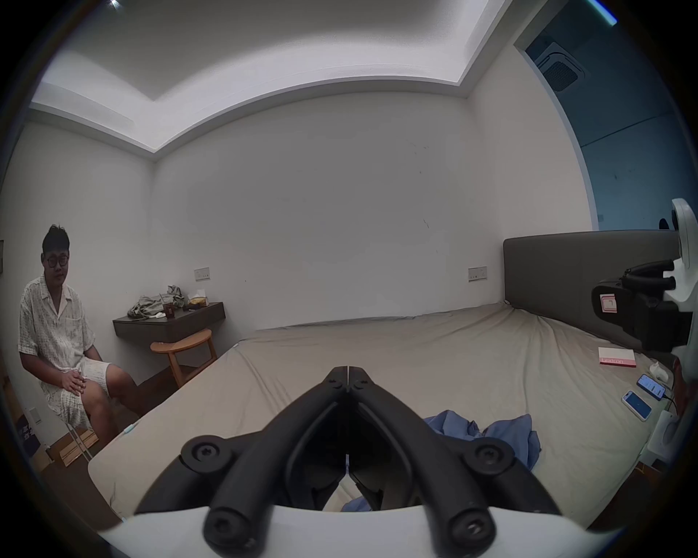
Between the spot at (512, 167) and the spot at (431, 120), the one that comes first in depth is the spot at (512, 167).
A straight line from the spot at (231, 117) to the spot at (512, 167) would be eight feet long.
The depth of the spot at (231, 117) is four feet.
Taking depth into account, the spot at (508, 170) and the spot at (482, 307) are four feet apart.
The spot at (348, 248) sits five feet from the camera.
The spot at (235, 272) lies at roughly five feet from the camera.
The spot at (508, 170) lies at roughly four feet from the camera.
